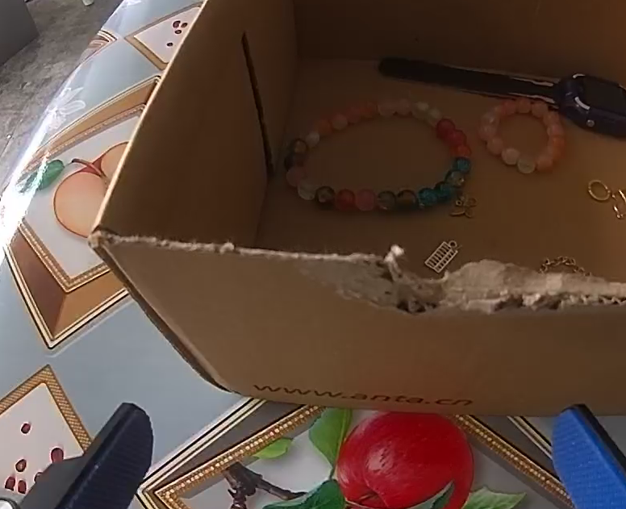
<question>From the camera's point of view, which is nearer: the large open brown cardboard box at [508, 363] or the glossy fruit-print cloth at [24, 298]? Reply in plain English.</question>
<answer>That's the large open brown cardboard box.</answer>
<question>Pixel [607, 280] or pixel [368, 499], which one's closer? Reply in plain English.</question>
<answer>Pixel [368, 499] is closest.</answer>
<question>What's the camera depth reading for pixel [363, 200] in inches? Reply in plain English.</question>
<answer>Somewhere near 8.6 in.</answer>
